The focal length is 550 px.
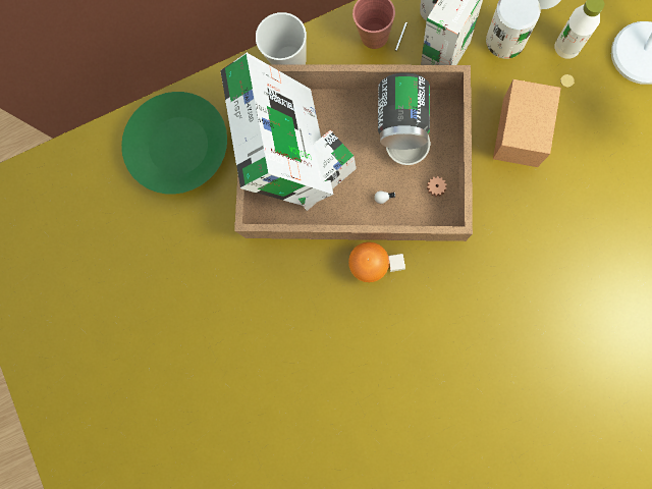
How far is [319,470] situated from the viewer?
3.075 feet

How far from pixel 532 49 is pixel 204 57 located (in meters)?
1.006

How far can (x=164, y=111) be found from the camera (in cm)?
105.8

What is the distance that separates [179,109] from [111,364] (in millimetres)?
482

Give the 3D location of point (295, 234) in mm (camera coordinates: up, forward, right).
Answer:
(17, 958, -51)

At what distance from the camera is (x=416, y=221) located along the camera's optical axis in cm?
98.1

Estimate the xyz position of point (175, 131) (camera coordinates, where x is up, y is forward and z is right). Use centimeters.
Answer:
(21.2, 105.6, -28.1)

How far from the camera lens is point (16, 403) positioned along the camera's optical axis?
39.84 inches

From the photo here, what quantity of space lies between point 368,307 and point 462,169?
11.54 inches

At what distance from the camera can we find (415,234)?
920 mm

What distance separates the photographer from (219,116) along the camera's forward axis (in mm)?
1030

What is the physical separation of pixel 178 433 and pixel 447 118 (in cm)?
74.1

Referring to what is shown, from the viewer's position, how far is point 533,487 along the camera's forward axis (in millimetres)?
895

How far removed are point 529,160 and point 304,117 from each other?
1.327 ft

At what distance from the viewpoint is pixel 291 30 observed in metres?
1.010

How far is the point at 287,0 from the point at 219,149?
0.750m

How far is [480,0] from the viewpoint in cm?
87.0

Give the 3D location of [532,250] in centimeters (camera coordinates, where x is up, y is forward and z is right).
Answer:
(-1.0, 95.4, 36.9)
